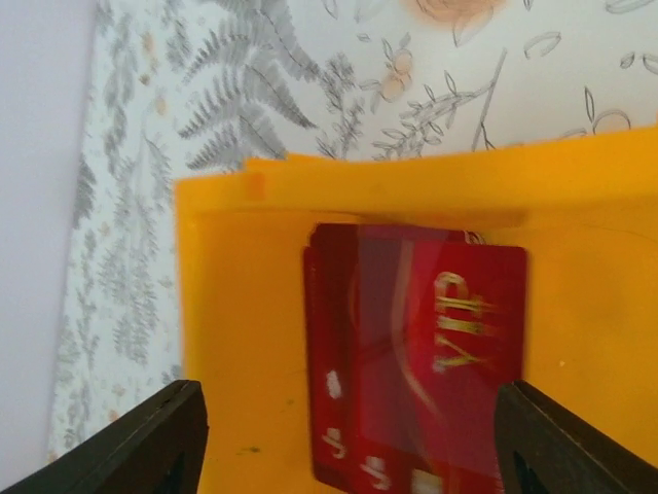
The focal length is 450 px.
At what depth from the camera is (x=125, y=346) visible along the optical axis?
31.4cm

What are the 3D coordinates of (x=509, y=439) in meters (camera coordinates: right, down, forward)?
(0.036, 0.038, 0.087)

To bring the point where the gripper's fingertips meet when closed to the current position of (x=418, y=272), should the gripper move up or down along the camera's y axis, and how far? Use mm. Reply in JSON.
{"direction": "up", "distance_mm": 27}

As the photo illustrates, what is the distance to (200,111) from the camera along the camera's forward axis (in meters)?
0.244

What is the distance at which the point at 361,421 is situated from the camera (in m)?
0.145

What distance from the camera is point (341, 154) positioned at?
187mm

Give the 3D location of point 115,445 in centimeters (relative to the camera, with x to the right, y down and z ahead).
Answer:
(-3.2, 3.0, 6.8)

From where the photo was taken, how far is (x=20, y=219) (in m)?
0.331

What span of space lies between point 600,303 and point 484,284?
4.2cm

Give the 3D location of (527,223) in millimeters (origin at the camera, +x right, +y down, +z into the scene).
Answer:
(64, -7, 140)

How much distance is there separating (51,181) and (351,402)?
0.304m

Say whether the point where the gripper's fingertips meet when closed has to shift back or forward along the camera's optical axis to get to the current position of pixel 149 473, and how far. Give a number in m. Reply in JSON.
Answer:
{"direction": "back", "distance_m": 0.022}

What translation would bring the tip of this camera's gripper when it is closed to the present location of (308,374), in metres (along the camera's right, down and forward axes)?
(-0.012, 0.010, 0.061)

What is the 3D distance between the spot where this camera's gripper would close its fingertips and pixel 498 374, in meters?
0.046

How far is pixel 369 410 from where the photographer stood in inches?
5.62

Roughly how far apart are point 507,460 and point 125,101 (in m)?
0.298

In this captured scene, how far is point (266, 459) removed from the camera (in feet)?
0.476

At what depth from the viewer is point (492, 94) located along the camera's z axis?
0.482ft

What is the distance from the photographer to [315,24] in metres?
0.191

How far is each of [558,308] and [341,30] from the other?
0.445ft

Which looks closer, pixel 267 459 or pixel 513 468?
pixel 513 468

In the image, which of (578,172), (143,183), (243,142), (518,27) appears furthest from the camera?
(143,183)

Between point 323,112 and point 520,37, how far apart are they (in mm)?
83

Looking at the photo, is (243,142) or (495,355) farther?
(243,142)

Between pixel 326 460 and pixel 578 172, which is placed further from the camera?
pixel 326 460

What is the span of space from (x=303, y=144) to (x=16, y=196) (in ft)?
0.806

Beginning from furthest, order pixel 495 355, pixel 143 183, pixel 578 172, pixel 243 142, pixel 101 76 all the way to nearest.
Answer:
1. pixel 101 76
2. pixel 143 183
3. pixel 243 142
4. pixel 495 355
5. pixel 578 172
